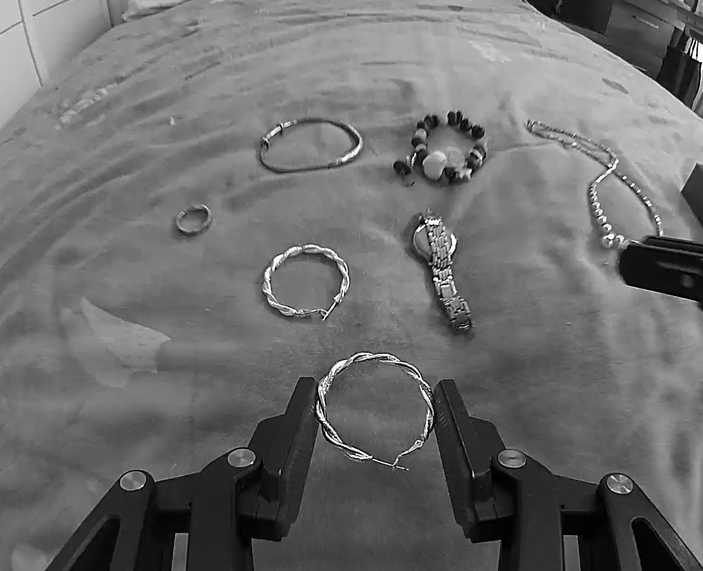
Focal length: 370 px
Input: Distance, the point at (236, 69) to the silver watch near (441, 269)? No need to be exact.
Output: Estimated: 32 cm.
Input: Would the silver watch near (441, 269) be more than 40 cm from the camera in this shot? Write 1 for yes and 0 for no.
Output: 0
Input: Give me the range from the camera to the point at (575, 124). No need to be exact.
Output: The point at (575, 124) sits about 26 cm away.
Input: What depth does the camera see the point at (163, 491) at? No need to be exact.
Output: Close to 7 cm.
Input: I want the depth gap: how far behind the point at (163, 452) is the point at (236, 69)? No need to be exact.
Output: 20 cm farther.
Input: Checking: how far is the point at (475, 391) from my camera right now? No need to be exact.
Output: Its depth is about 14 cm.
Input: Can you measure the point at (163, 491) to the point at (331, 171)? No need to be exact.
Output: I get 19 cm.
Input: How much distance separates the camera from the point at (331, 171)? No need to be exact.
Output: It's 21 cm away.
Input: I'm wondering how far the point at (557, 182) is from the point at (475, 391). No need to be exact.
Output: 15 cm
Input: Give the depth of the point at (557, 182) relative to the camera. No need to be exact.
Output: The camera is 21 cm from the point at (557, 182).
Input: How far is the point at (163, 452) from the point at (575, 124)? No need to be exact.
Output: Roughly 37 cm in a straight line.
